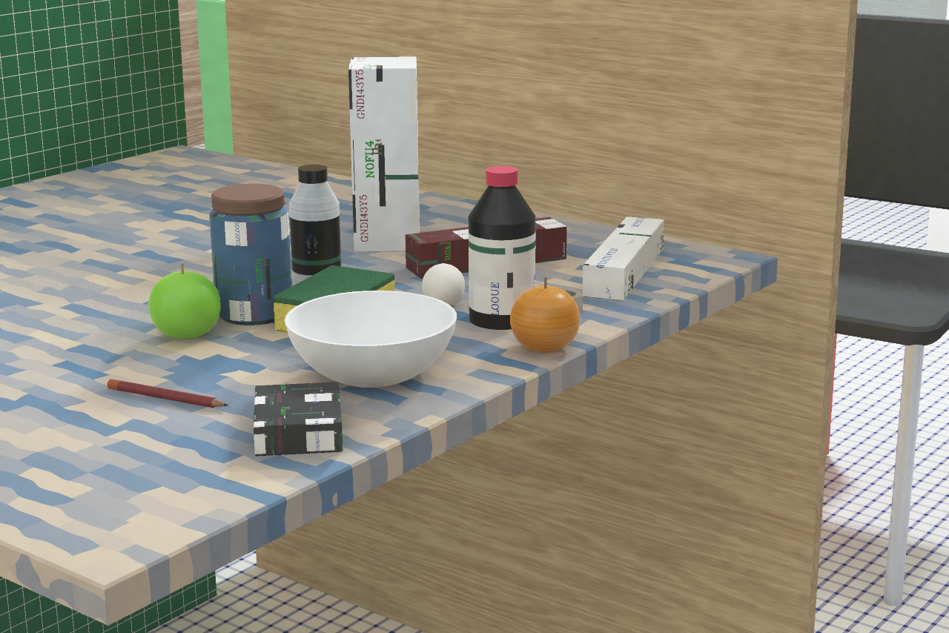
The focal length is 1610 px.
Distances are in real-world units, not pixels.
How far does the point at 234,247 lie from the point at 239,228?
0.066 ft

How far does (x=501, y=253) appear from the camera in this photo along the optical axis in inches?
59.44

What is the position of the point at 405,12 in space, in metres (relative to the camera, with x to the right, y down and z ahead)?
(-0.093, -0.407, 2.147)

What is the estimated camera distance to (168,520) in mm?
1147

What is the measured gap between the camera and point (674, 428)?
2.053 meters

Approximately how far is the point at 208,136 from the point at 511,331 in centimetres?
161.3

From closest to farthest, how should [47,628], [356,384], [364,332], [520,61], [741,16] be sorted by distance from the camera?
[356,384]
[364,332]
[741,16]
[520,61]
[47,628]

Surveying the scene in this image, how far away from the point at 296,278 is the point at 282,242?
12.8 centimetres

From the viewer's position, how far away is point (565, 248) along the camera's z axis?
1.750 meters

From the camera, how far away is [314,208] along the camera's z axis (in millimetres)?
1632

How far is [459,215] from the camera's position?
76.06 inches

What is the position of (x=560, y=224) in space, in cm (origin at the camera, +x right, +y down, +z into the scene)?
(9.4, -10.0, 174.8)

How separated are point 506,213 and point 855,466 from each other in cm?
169.4

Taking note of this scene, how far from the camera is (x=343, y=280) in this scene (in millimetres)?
1570

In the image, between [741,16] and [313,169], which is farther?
[741,16]

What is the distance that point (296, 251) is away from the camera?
1.653 metres

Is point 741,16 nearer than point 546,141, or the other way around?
point 741,16

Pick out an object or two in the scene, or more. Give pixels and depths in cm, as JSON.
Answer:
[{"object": "pen", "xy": [164, 393], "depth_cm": 136.5}, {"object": "jar", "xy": [250, 250], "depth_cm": 152.2}]
